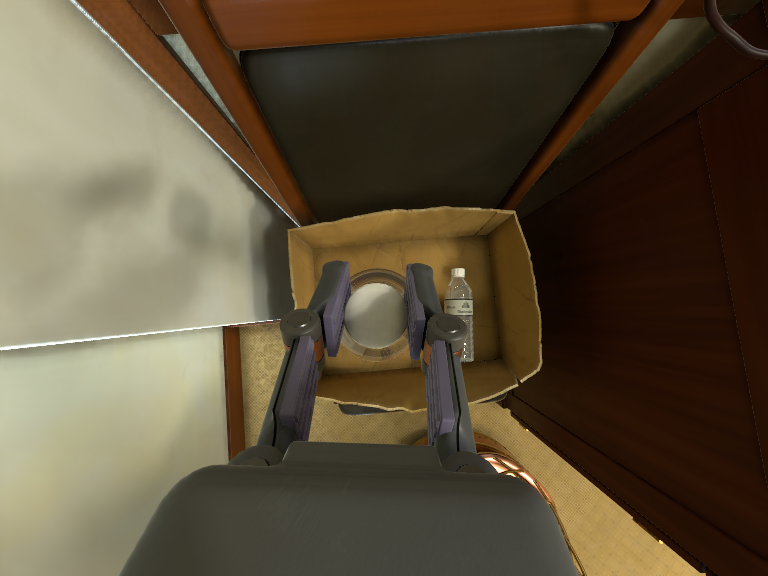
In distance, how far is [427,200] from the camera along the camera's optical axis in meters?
0.551

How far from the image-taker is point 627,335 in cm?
49.7

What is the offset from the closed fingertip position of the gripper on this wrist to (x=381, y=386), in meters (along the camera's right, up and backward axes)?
(-0.002, -0.197, -0.423)

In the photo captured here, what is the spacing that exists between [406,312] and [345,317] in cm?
2.9

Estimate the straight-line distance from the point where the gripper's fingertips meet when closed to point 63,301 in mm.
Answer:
283

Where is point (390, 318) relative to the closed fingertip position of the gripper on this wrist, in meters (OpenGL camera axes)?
(0.007, -0.010, 0.007)

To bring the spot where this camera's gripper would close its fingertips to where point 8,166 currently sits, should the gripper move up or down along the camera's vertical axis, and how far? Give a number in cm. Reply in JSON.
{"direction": "up", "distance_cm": 9.5}

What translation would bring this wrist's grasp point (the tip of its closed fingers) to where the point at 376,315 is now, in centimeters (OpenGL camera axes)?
(0.0, -0.8, 0.7)

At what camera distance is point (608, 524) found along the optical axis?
1.065m

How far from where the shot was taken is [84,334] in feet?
0.801

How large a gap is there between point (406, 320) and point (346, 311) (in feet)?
0.094

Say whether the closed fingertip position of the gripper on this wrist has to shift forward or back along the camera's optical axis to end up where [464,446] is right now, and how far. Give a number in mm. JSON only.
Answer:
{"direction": "back", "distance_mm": 62}

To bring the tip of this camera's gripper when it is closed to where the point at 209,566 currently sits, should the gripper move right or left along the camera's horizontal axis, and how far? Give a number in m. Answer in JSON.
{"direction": "left", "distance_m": 0.021}

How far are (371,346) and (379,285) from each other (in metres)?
0.029

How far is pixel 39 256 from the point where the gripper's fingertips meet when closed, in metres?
0.283

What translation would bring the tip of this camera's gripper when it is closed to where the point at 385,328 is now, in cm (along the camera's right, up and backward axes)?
(0.4, -1.4, 0.8)

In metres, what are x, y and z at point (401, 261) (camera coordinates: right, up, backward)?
(0.043, 0.066, -0.678)

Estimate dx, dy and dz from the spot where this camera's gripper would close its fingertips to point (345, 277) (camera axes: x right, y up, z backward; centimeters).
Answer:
(-1.5, 1.0, 0.4)

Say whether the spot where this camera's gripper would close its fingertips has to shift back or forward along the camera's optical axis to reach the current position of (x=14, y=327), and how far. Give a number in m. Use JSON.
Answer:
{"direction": "forward", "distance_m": 0.062}

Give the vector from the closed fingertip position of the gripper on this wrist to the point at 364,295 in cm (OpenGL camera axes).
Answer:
(-0.6, 0.1, 0.6)
